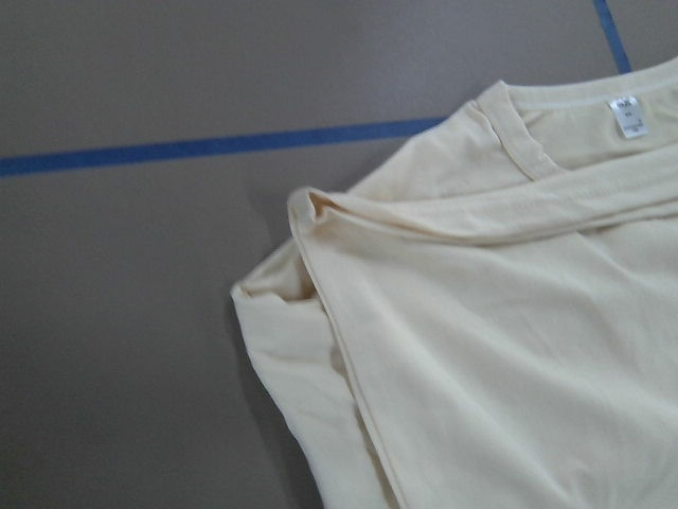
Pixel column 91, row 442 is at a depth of 22 cm.
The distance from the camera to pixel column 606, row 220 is 28 cm.
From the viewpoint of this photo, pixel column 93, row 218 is 24 cm away.
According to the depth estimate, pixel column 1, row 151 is 24 cm from the camera.
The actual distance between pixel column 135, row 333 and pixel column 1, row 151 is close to 11 cm.
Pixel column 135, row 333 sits 23 cm from the camera.
